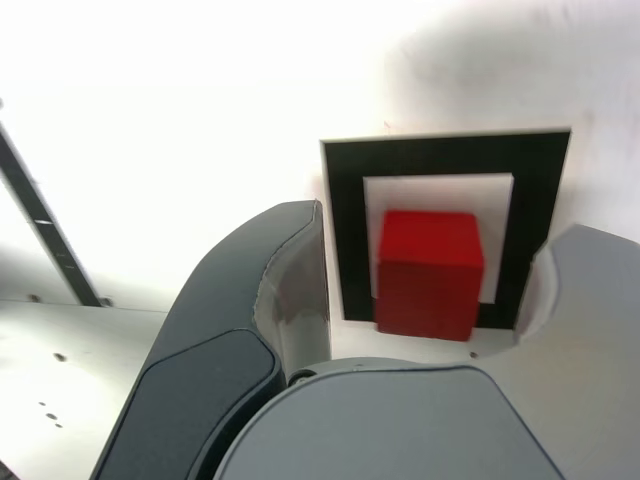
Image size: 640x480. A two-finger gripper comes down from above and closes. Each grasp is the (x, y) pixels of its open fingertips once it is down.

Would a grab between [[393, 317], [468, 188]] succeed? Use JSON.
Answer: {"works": true}

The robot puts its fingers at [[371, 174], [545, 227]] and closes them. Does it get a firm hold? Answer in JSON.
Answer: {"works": false, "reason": "slips"}

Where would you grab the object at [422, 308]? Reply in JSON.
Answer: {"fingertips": [[357, 258], [496, 266]]}

